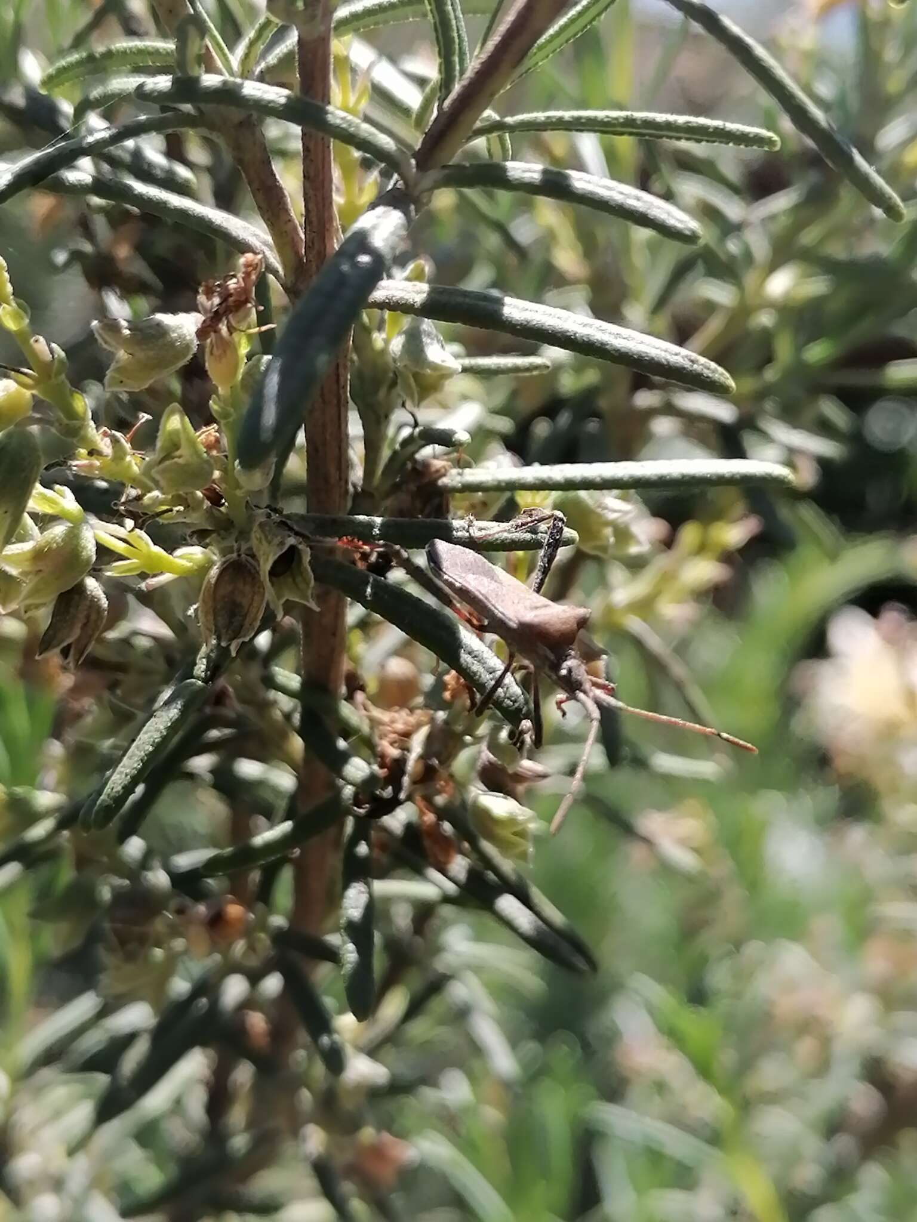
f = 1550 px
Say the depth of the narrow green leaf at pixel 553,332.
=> 3.7 inches
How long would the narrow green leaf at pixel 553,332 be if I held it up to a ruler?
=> 0.9 inches
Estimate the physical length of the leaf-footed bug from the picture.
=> 0.9 inches
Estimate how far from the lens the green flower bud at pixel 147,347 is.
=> 3.6 inches
